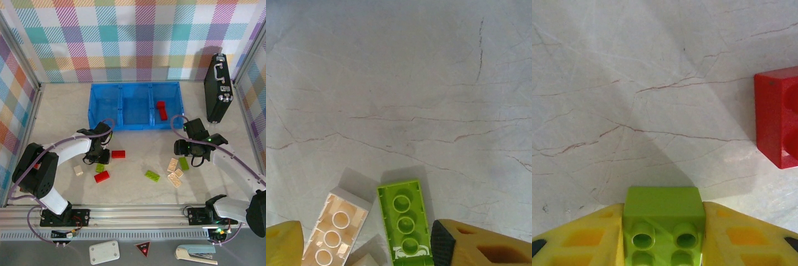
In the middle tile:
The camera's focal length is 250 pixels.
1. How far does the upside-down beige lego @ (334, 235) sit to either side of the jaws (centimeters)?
2.3 centimeters left
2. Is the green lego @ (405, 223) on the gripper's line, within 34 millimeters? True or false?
False
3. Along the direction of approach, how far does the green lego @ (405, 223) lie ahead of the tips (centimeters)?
Roughly 6.8 centimeters
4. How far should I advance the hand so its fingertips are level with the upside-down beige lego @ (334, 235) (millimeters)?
Roughly 62 millimeters
